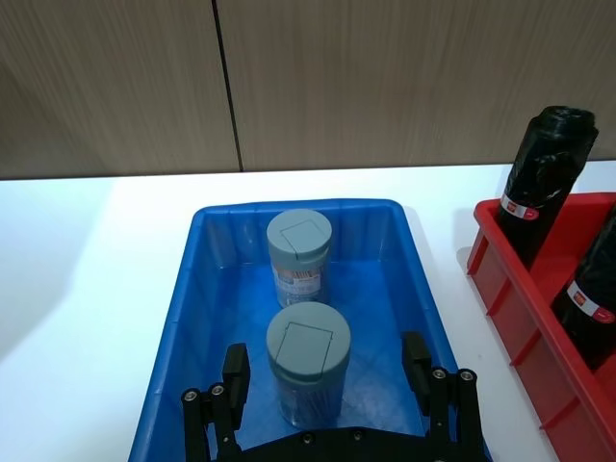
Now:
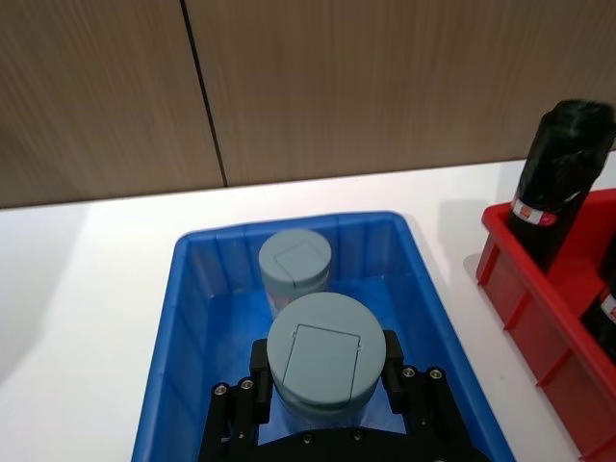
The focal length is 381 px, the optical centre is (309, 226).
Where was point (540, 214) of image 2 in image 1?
[524, 209]
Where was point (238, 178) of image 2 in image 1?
[253, 163]
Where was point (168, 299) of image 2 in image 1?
[185, 263]
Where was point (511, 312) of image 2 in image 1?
[493, 299]
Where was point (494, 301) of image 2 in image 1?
[480, 289]
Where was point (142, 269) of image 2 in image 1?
[160, 240]
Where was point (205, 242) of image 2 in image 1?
[219, 215]
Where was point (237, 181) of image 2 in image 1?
[252, 166]
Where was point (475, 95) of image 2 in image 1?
[482, 98]
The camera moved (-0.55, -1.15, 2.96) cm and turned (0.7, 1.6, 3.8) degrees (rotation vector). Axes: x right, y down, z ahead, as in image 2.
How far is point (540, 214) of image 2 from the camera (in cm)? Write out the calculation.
Same point in image 1: (524, 209)
Lens distortion: small
Corrected for the turn = (524, 209) rotated by (-0.7, -1.6, -3.8) degrees = (509, 200)
Shift in x = 509 − 540 = -31 px
Pixels from centre = 509 − 309 = 200 px
Depth = (focal length × move right − pixels from centre × move ahead) ÷ shift = (381 × (-0.55) − 200 × 2.96) ÷ (-31) = (-209.55 − 592) ÷ (-31) = -801.55 ÷ (-31) = 25.9 cm
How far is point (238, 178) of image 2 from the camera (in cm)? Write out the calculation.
Same point in image 1: (253, 163)
Lens distortion: small
Corrected for the turn = (253, 163) rotated by (-0.7, -1.6, -3.8) degrees = (238, 172)
Shift in y = 172 − 178 = -6 px, too small to triangulate
Depth by eye ≈ 43.4 cm
